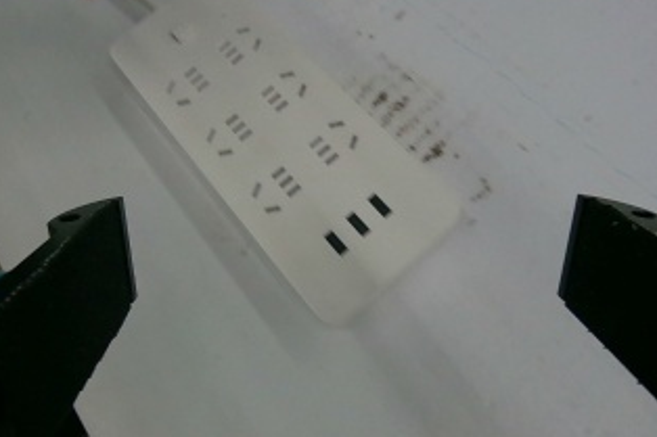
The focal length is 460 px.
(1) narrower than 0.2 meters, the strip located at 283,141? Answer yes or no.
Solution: Yes
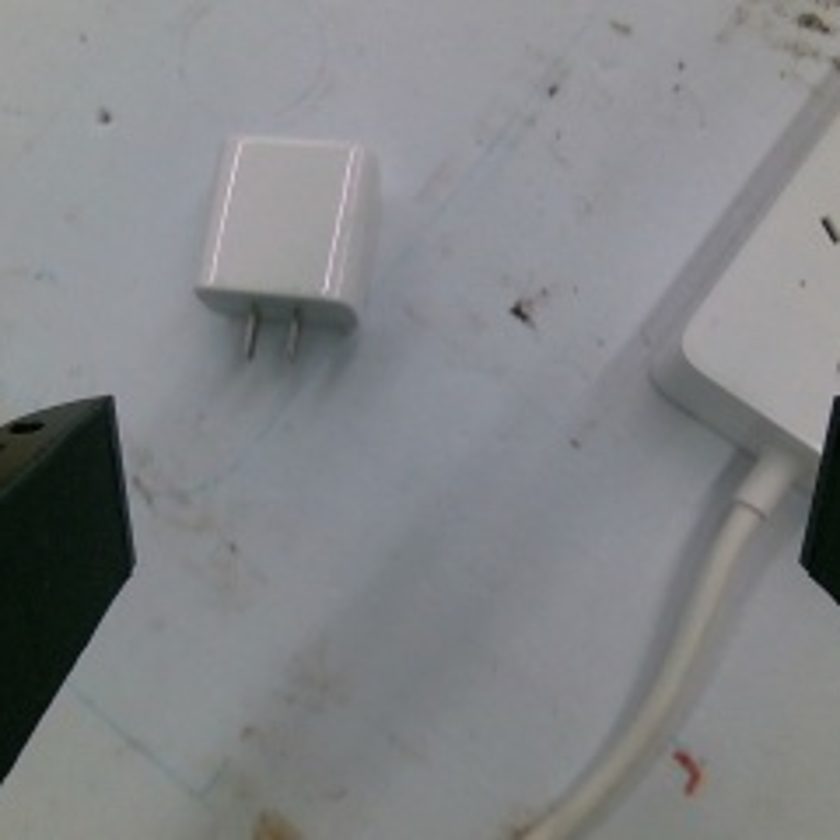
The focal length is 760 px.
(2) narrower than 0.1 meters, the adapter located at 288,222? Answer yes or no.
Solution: Yes
